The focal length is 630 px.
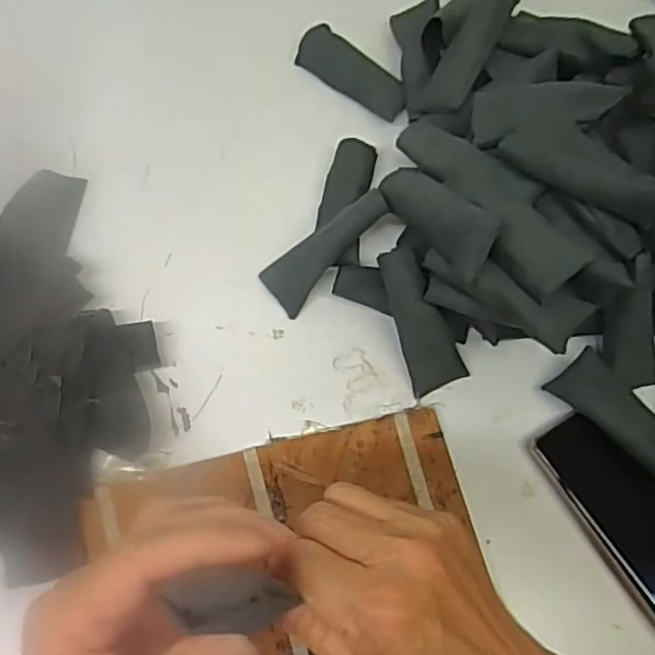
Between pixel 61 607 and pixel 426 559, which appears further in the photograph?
pixel 426 559

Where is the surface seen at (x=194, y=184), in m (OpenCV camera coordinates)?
(-0.109, -0.109, 0.511)

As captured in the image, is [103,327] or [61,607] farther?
[103,327]

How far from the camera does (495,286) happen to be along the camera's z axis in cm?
42.6

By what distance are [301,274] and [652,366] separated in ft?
0.86

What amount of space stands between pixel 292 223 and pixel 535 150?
0.18 meters

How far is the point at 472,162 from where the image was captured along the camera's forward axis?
44.7 cm

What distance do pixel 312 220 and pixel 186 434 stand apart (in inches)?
7.54

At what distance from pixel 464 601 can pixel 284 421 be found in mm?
244

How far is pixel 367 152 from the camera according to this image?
0.52 m

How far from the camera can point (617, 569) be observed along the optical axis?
0.43m

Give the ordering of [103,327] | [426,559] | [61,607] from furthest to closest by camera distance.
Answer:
[103,327], [426,559], [61,607]

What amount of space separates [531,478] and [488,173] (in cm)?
21.1

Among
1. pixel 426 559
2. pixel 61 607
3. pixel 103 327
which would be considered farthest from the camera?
pixel 103 327

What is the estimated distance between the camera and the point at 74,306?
0.43 meters

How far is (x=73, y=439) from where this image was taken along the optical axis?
0.40 meters

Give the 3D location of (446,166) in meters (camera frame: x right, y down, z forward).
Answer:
(0.076, -0.103, 0.450)

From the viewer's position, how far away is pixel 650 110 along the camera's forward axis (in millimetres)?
406

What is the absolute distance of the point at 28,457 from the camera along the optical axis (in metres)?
0.39

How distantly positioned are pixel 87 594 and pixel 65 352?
0.26 metres

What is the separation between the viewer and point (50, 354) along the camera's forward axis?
0.41m

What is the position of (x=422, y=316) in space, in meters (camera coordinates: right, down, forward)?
(0.063, -0.003, 0.449)

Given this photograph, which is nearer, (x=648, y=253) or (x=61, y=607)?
(x=61, y=607)
